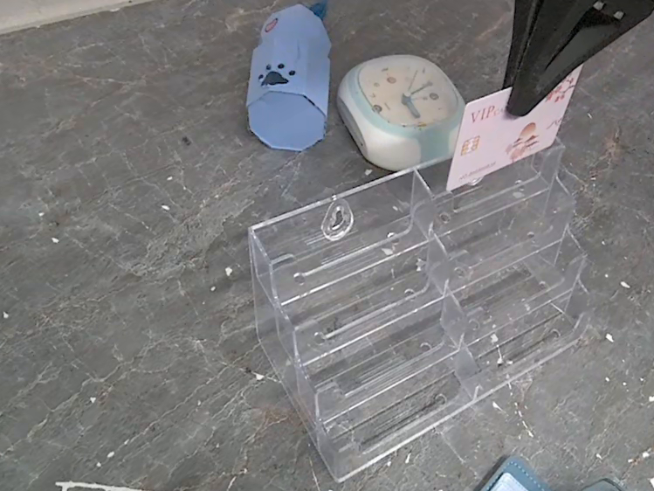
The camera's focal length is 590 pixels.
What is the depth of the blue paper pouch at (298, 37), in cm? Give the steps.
Real span: about 5.4 cm
Edge pixels: (259, 36), (330, 39)
Span in the image = sqrt((330 - 259)^2 + (39 - 36)^2) = 71 px
Depth = focal length * real span / span in the image = 590 * 5.4 / 71 = 44.9 cm
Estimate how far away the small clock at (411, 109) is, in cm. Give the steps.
Real span: about 9.9 cm
Edge pixels: (343, 122), (463, 100)
Span in the image = sqrt((463 - 343)^2 + (122 - 100)^2) = 122 px
Depth = focal length * real span / span in the image = 590 * 9.9 / 122 = 47.9 cm
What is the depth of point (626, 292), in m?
0.438
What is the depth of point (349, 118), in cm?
45.8
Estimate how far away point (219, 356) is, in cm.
36.1
